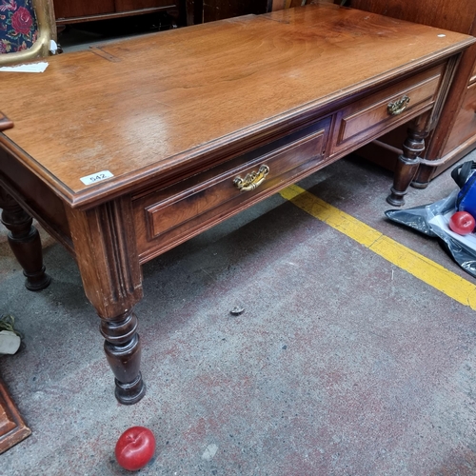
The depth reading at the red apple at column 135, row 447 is 1.26 m.
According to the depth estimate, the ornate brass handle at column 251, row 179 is 1.29 m from the camera.
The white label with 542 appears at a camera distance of 1.05 m.
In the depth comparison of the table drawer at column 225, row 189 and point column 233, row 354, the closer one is the table drawer at column 225, row 189.
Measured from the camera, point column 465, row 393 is 1.45 m away.
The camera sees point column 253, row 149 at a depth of 1.26 m.
